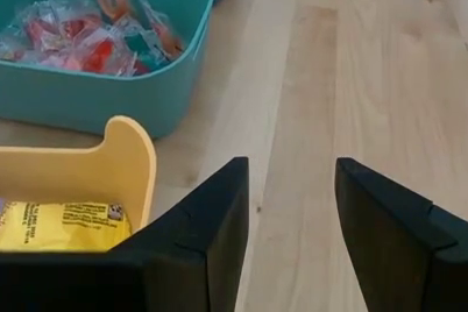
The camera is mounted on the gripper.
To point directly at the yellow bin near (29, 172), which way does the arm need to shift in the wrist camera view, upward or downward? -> Down
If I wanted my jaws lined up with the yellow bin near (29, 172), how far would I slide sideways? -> 141 mm left
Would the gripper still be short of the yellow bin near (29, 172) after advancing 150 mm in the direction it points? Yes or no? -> No
